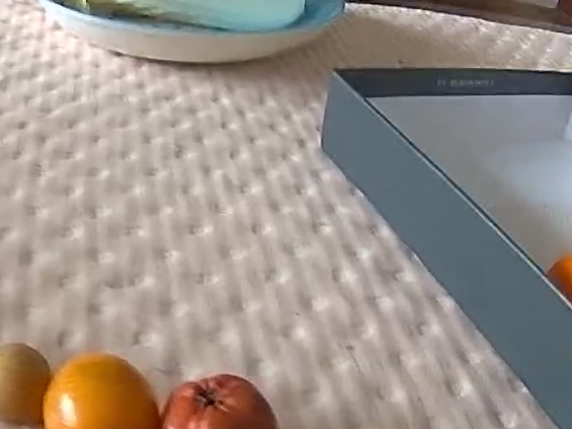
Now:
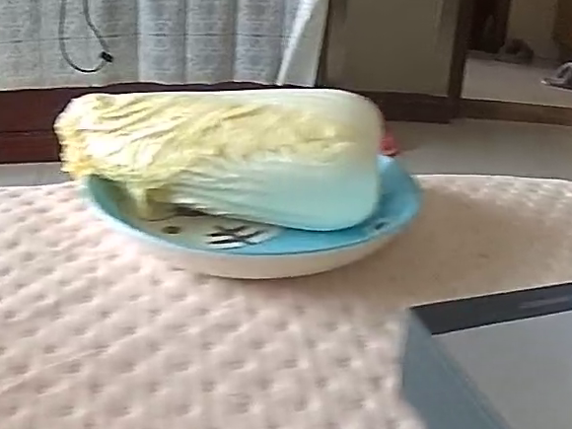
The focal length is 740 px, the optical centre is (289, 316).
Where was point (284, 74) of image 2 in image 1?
out of view
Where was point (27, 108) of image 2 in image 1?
out of view
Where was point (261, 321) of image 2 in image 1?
[195, 95]
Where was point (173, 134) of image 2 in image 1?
out of view
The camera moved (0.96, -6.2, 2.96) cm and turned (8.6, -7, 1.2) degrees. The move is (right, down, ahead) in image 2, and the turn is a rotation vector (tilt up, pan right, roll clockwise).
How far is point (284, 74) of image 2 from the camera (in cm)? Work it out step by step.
Same point in image 1: out of view, so can't triangulate
Depth: about 169.7 cm
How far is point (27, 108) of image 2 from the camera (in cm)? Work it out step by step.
Same point in image 1: out of view, so can't triangulate
Depth: about 163.9 cm
